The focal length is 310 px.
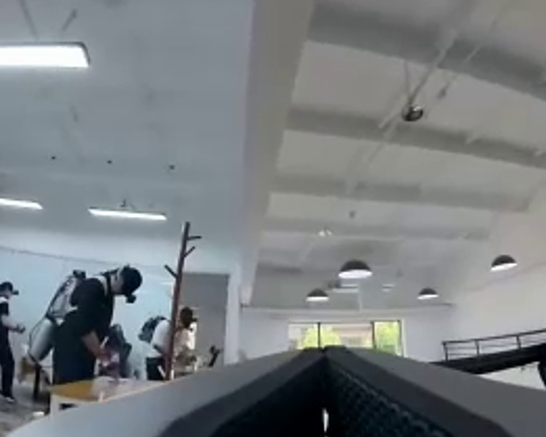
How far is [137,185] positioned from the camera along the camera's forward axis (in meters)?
5.921

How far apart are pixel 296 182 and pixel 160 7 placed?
138.78 inches

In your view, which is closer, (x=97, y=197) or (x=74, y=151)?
(x=74, y=151)

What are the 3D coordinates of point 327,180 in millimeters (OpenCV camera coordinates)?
(962, -674, 5543)

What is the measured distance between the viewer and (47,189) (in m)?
5.985

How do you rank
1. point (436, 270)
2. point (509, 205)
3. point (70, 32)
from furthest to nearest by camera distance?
point (436, 270)
point (509, 205)
point (70, 32)

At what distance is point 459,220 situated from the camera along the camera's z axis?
252.61 inches

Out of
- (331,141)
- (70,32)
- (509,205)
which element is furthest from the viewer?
(509,205)

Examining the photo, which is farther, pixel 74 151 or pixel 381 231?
pixel 381 231

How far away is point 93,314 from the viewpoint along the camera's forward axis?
95.35 inches

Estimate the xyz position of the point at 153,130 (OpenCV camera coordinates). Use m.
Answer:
(-1.743, -1.248, 4.427)

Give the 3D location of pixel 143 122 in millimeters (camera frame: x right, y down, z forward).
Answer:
(-1848, -1329, 4272)

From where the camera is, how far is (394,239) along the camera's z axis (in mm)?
6572

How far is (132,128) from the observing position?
14.409 feet

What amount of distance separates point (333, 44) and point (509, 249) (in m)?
6.206

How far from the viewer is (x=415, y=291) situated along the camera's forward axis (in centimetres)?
667.2

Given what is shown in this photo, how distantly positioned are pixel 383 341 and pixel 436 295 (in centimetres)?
162.2

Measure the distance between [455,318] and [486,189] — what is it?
121.55 inches

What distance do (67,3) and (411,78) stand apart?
368.3cm

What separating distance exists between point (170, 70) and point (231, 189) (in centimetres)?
282.3

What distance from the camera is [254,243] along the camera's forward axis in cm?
352.8

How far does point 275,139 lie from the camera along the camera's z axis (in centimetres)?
172.8

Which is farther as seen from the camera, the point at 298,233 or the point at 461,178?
the point at 298,233
